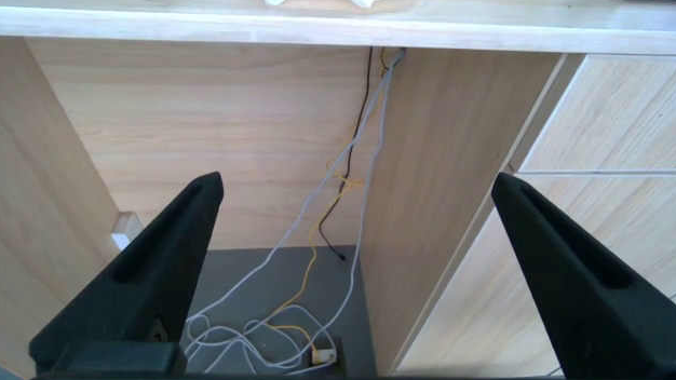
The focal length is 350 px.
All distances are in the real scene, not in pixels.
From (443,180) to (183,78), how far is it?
58.8cm

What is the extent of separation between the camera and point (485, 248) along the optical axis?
1.563 ft

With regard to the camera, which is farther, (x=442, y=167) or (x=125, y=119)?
(x=125, y=119)

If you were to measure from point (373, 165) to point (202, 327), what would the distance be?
0.672 metres

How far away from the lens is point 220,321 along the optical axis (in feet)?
3.392

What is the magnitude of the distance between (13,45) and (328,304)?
944 mm

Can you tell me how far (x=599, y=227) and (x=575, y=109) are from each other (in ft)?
0.897

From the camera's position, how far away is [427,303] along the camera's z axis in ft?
2.025

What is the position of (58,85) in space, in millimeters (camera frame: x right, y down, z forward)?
(-593, -221, 757)

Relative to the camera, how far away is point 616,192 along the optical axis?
0.464m

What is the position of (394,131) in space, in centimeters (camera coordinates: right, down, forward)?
(12.0, -12.5, 77.6)

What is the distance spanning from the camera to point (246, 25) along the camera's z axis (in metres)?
0.265

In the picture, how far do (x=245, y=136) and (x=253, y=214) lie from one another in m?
0.291

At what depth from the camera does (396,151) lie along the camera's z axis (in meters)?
0.763

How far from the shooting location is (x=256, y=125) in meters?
0.870

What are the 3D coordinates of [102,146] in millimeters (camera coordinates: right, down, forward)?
(-580, -107, 874)

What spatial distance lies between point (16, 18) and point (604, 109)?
0.487 metres

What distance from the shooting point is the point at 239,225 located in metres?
1.119

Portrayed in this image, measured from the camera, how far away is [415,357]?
0.740 metres

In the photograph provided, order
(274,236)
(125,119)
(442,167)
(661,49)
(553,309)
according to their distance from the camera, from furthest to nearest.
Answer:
(274,236) → (125,119) → (442,167) → (661,49) → (553,309)

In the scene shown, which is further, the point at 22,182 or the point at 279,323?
the point at 279,323

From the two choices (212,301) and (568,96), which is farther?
(212,301)

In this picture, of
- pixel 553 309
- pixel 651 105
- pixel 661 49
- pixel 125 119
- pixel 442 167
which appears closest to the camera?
pixel 553 309
